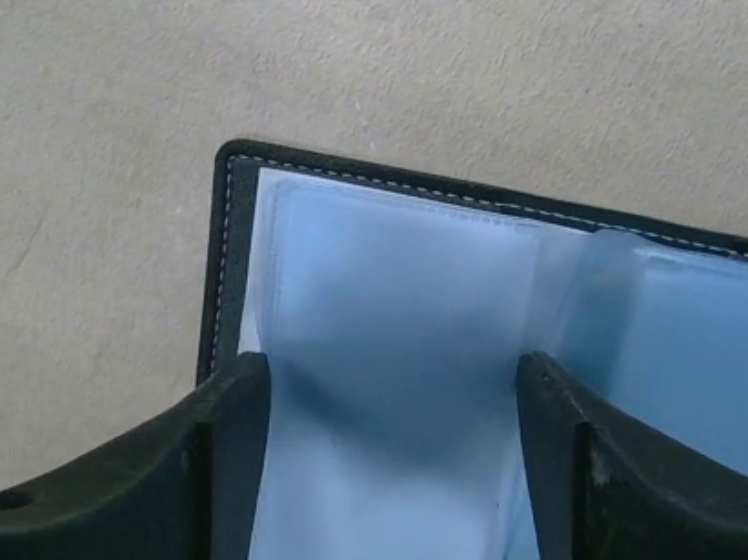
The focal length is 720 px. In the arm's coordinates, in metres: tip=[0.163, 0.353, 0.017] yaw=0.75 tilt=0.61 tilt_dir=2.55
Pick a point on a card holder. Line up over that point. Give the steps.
Card holder: pixel (394, 293)
Where the gripper would land: (394, 368)
Offset right in the image: about 0.000 m
Offset up in the image: about 0.016 m
Image right, in the arm's axes = (cos(yaw), sin(yaw)) = (cos(0.75), sin(0.75)) = (0.732, 0.682)
Image up, in the arm's axes = (-sin(yaw), cos(yaw)) = (-0.682, 0.732)
Move = offset right * image right + offset up * image up = 0.000 * (0.732, 0.682) + 0.016 * (-0.682, 0.732) = (-0.011, 0.012) m
New position = tip + move = (0.163, 0.353) + (-0.011, 0.012) = (0.152, 0.365) m
Length of the move = sqrt((-0.011)^2 + 0.012^2) = 0.016 m
Already lined up (within 0.02 m)? 0.016 < 0.02, so yes
